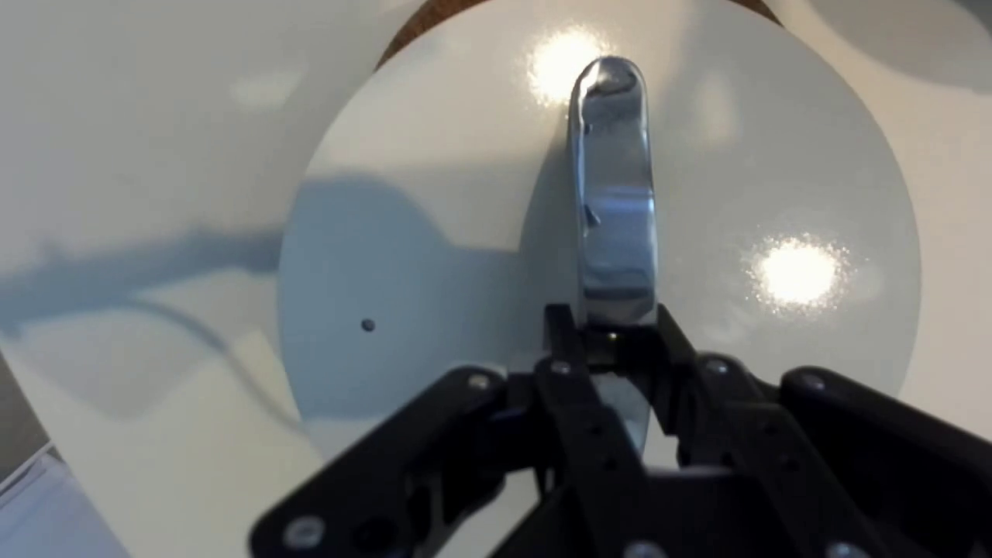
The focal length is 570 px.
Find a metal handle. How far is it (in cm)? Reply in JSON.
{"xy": [616, 209], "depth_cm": 15.7}
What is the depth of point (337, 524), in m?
0.083
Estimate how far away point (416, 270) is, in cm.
18.0
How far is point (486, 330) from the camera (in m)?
0.185
